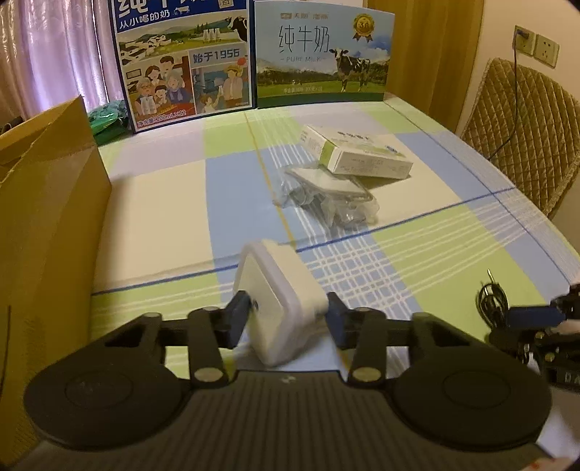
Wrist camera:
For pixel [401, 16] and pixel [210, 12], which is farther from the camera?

Pixel [401, 16].

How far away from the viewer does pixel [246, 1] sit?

302 mm.

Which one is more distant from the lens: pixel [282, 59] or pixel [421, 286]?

Pixel [282, 59].

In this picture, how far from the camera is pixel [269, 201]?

275 mm.

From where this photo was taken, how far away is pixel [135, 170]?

316 mm.

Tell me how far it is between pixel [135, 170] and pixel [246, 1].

309 mm.

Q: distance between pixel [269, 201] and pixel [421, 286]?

167 mm.

